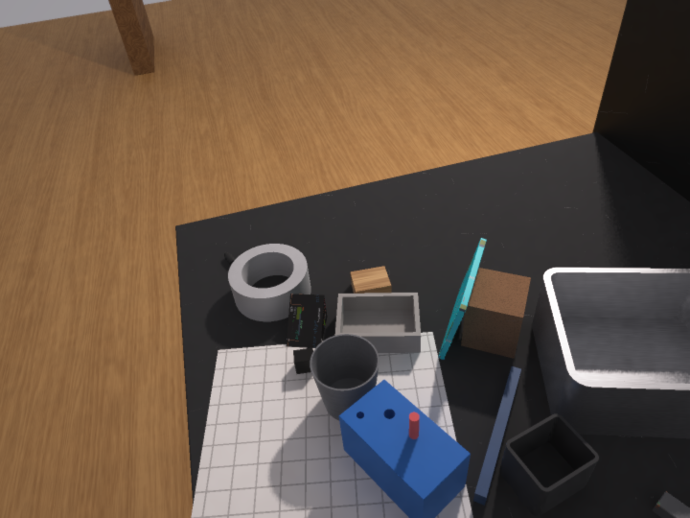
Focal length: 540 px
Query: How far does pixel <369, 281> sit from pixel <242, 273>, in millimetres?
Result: 184
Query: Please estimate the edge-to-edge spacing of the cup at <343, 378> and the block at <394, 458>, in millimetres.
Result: 6
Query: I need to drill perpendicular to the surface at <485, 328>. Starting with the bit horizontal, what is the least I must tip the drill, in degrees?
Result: 0
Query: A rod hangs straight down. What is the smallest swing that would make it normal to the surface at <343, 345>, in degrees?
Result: 84
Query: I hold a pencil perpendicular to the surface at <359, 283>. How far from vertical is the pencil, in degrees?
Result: 1
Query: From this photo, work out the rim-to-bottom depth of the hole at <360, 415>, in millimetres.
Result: 10
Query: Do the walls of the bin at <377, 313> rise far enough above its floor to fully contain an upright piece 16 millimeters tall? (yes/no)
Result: yes
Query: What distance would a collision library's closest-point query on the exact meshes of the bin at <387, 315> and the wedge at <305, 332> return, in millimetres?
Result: 18
